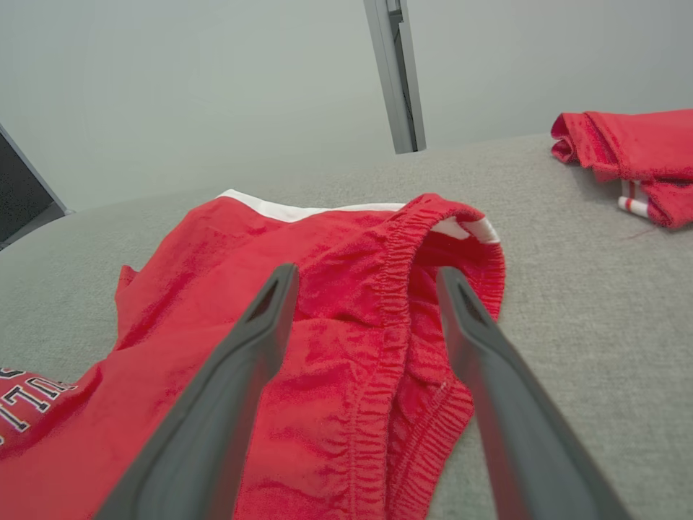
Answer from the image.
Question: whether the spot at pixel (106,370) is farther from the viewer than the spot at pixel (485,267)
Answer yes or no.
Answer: yes

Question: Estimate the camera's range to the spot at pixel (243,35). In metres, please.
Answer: 0.633 m

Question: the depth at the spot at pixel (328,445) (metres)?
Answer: 0.138 m

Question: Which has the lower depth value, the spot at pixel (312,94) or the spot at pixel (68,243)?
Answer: the spot at pixel (68,243)

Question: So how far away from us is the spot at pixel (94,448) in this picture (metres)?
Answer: 0.180 m

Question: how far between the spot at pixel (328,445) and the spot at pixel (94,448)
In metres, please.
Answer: 0.127 m

